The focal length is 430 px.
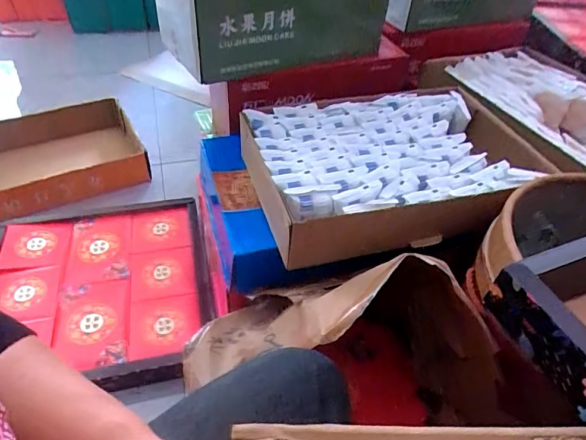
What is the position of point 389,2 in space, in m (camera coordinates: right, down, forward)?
(0.197, -0.443, 0.873)

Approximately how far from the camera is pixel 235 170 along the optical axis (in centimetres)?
80.2

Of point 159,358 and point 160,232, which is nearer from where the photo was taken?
point 159,358

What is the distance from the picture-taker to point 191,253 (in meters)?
0.931

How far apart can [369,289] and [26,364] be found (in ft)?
1.123

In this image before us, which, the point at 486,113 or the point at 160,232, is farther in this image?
the point at 160,232

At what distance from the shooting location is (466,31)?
105.9 centimetres

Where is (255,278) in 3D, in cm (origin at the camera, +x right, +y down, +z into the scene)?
(-5.8, 9.1, 66.9)

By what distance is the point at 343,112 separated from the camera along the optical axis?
0.809 meters

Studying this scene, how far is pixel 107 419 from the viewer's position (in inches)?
9.94

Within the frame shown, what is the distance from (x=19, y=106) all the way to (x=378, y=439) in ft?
8.005

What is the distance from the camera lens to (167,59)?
1.411 meters

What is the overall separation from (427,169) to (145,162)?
30.64 inches

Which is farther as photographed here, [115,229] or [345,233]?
[115,229]

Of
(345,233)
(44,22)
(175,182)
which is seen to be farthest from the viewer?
(44,22)

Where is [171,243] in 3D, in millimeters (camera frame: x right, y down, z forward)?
(-274, 53, 967)

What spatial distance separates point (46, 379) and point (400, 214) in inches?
18.64

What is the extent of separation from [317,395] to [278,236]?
213mm

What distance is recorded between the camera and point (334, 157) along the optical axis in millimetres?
695

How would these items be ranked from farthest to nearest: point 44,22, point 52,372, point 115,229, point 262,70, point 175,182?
point 44,22 > point 175,182 > point 115,229 > point 262,70 > point 52,372

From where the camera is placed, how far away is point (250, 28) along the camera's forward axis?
0.782 m

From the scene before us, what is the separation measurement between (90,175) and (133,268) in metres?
0.419

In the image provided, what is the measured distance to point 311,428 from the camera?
1.091 feet
